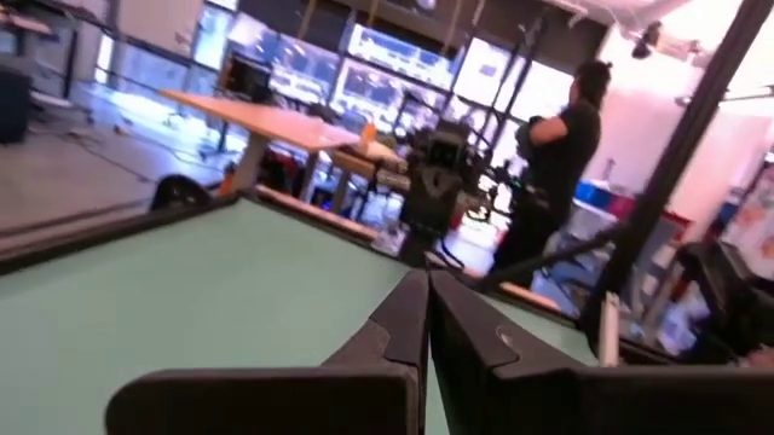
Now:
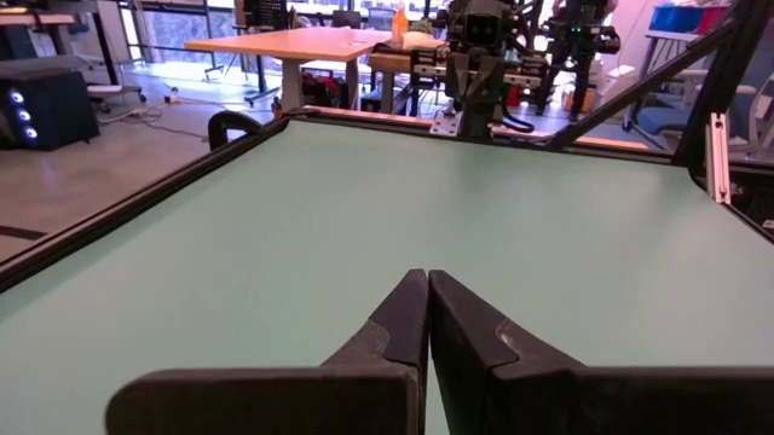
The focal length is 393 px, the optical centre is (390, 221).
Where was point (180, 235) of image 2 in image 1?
[89, 296]
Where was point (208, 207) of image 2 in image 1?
[130, 271]
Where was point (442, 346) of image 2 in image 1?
on the gripper
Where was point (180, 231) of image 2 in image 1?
[91, 292]
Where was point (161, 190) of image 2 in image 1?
[84, 240]
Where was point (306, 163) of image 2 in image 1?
[246, 247]
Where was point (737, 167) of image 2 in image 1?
[625, 343]
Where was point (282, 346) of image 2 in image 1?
out of view
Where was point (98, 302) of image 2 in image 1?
out of view
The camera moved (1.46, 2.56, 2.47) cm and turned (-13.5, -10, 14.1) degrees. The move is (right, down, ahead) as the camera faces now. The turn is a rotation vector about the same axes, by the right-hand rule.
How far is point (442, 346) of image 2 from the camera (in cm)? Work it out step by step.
Same point in image 1: it moves with the camera, so can't triangulate
Depth ≈ 8.6 cm
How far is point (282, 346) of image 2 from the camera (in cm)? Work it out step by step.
Same point in image 1: out of view, so can't triangulate
Depth ≈ 30.4 cm
